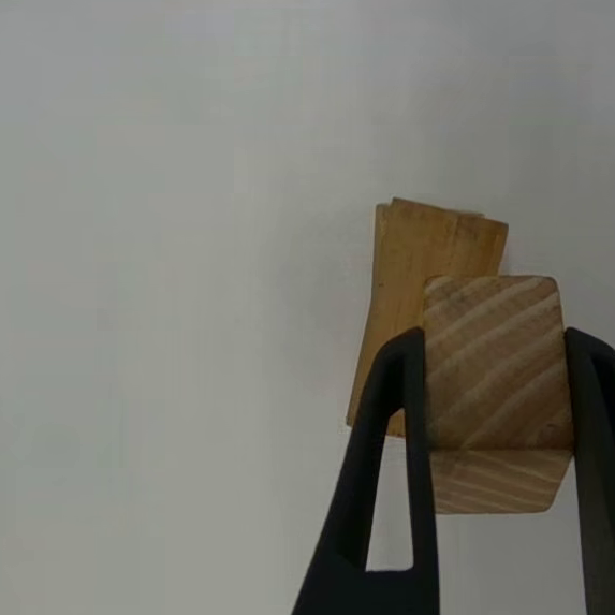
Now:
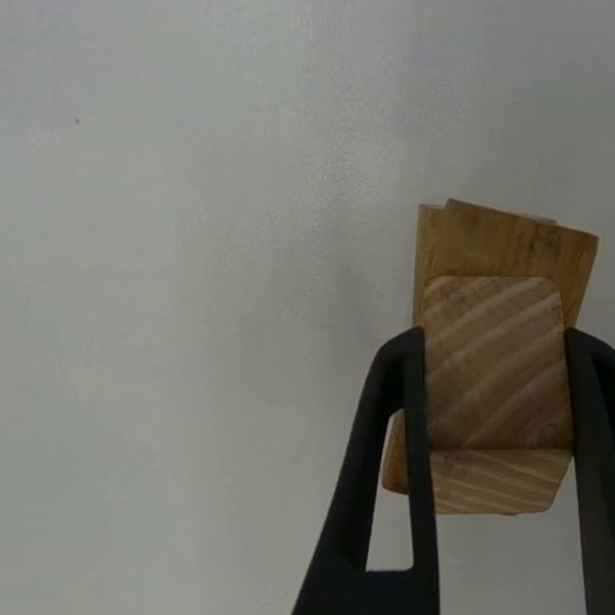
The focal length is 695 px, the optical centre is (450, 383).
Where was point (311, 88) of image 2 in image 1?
[293, 113]
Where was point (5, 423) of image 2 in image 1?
[50, 386]
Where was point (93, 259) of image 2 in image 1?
[122, 252]
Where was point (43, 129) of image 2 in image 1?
[82, 149]
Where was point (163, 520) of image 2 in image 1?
[177, 467]
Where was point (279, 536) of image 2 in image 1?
[273, 480]
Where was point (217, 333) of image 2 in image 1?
[220, 311]
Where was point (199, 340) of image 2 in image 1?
[206, 317]
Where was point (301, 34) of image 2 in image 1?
[284, 72]
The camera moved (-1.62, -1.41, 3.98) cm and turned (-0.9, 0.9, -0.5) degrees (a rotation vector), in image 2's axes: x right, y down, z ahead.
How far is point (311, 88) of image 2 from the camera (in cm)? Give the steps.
Same point in image 1: (293, 113)
Lens distortion: small
Corrected for the turn = (293, 113) rotated by (0.9, -0.9, 0.5) degrees = (283, 98)
Shift in x = 283 − 311 = -28 px
Pixels from centre = 283 − 450 = -167 px
Depth = (focal length × move right − pixels from centre × move ahead) ÷ shift = (695 × (-1.62) − (-167) × 3.98) ÷ (-28) = (-1125.9 − (-664.66)) ÷ (-28) = -461.24 ÷ (-28) = 16.5 cm
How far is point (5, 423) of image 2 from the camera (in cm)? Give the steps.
Same point in image 1: (50, 386)
Lens distortion: small
Corrected for the turn = (50, 386) rotated by (0.9, -0.9, 0.5) degrees = (35, 371)
Shift in y = 371 − 423 = -52 px
Pixels from centre = 371 − 383 = -12 px
Depth = (focal length × move down − pixels from centre × move ahead) ÷ shift = (695 × (-1.41) − (-12) × 3.98) ÷ (-52) = (-979.95 − (-47.76)) ÷ (-52) = -932.19 ÷ (-52) = 17.9 cm
